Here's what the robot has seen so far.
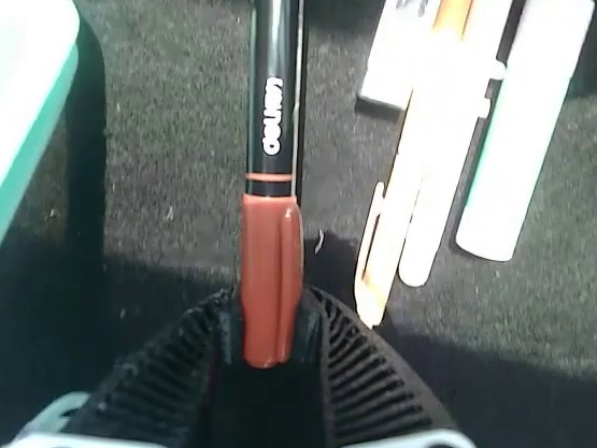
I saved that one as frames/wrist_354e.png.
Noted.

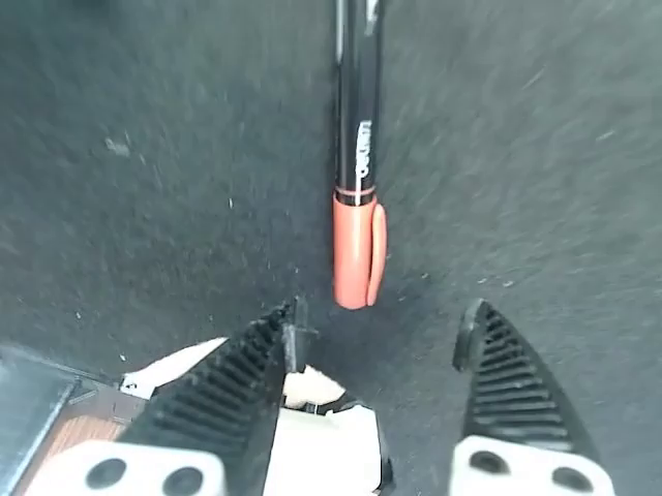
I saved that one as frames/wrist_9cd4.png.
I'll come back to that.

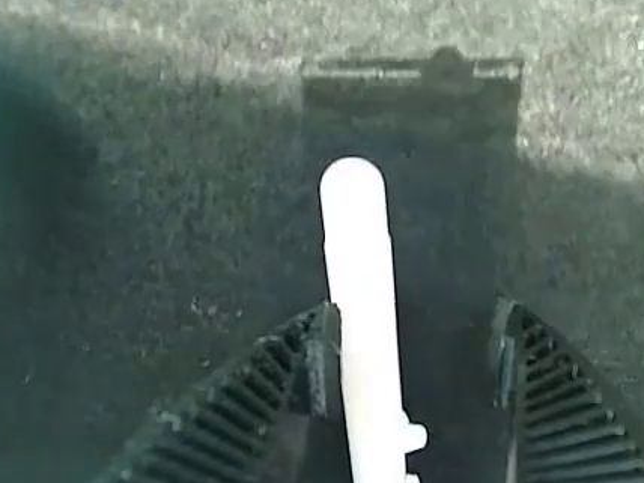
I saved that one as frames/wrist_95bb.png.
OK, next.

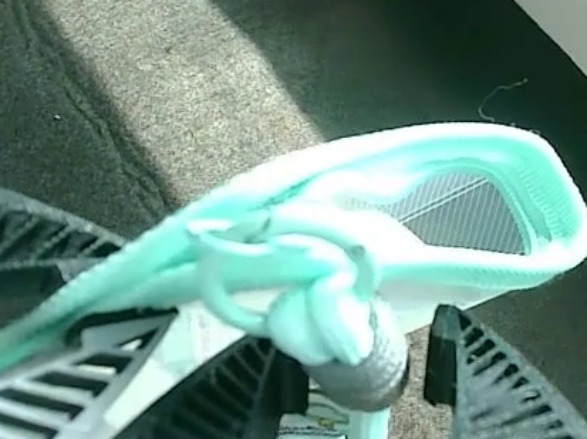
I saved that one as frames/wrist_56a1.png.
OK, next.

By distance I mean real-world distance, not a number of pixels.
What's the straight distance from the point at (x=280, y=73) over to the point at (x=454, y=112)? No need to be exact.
110 millimetres

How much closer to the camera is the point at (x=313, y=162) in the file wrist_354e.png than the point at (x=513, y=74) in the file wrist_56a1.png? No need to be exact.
244 millimetres

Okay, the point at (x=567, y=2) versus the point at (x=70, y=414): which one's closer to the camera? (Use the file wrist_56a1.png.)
the point at (x=70, y=414)

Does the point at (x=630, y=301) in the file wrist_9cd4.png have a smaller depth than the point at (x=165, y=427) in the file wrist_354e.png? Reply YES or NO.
NO

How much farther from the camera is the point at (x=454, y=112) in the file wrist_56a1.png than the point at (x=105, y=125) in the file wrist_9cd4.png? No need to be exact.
259 millimetres

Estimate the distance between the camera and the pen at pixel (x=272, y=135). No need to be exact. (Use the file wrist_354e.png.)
124 millimetres

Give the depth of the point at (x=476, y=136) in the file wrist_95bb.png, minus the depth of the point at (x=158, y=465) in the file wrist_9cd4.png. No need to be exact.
52 millimetres

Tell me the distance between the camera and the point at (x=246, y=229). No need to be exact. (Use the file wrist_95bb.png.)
139 millimetres

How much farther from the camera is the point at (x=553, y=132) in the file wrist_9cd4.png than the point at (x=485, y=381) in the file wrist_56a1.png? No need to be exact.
21 millimetres

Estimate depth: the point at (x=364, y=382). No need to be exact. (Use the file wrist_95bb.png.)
131 millimetres

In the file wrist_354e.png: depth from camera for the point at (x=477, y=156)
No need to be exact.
170 millimetres

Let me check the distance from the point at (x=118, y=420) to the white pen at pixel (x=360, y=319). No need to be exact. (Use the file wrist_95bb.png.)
71 millimetres

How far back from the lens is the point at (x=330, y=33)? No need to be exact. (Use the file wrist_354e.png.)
161 millimetres

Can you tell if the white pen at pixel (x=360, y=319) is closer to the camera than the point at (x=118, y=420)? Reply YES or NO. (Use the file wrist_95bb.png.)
YES

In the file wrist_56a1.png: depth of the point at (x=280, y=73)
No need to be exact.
379 millimetres

